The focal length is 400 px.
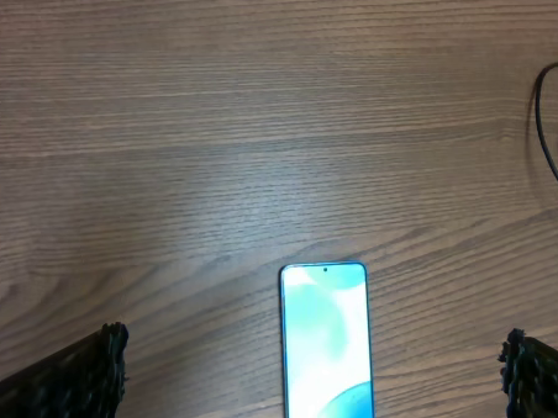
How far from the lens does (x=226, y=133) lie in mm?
341

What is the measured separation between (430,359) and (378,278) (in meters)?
0.09

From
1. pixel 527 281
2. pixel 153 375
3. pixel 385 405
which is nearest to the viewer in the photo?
pixel 153 375

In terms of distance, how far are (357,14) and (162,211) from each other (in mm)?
258

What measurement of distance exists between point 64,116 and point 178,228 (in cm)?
11.9

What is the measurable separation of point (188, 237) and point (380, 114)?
8.14 inches

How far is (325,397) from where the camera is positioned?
12.71 inches

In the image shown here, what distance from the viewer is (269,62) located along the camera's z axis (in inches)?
14.03

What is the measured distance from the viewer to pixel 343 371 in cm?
32.8

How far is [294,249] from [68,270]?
0.556 ft

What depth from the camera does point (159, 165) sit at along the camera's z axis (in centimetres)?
32.8

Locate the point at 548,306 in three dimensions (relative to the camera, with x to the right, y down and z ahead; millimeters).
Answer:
(279, 101, 386)

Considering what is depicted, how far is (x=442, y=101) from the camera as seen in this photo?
0.39 metres

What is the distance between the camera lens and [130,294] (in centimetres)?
31.2

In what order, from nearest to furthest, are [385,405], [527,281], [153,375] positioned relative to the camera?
[153,375], [385,405], [527,281]

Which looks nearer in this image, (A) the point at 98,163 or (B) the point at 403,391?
(A) the point at 98,163

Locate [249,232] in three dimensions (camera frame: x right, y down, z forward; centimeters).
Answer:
(-2.3, 1.9, 33.5)

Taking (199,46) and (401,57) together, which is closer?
(199,46)

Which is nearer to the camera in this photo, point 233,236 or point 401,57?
point 233,236

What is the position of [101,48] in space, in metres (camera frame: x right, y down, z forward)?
(-0.138, -0.126, 0.330)

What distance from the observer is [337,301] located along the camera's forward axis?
0.33m

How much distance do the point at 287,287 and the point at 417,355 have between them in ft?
0.46

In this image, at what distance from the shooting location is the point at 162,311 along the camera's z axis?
0.32 meters
